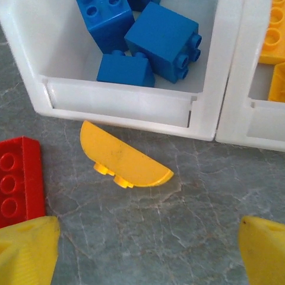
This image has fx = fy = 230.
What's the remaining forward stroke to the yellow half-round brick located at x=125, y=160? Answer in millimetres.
~52mm
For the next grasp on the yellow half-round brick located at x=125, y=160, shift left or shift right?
left
